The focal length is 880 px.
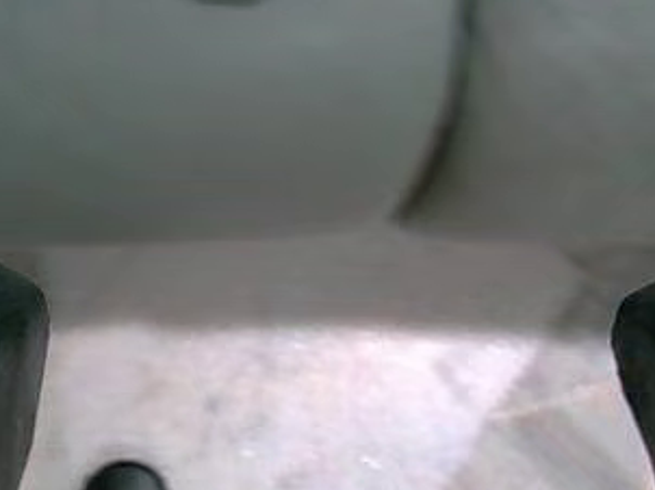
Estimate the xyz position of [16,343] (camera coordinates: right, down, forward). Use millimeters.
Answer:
(-32, 10, 87)

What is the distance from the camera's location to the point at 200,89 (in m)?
0.255

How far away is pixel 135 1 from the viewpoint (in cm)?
23.9

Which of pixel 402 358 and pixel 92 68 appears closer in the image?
pixel 92 68

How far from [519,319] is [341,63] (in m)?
0.483

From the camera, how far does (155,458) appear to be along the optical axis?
655mm

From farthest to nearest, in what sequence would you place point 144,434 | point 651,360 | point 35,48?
point 144,434
point 35,48
point 651,360

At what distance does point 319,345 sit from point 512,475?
0.181 m

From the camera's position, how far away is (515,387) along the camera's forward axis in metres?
0.700

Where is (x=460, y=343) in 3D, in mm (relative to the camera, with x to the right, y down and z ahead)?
(102, 78, 696)

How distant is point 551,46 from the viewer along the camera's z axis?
26.7 centimetres

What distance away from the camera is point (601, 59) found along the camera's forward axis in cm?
27.0

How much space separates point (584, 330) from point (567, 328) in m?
0.014

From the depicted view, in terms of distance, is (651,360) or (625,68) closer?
(651,360)

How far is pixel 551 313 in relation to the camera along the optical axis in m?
0.709

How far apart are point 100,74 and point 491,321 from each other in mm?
505

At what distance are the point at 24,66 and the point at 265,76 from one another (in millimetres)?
69

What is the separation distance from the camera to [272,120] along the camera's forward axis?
266 mm

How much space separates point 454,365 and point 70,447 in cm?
30.0

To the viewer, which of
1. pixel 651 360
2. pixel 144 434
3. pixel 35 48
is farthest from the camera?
pixel 144 434

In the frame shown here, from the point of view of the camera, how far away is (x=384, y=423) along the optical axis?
683 mm

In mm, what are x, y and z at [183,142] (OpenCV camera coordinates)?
(-44, -31, 266)
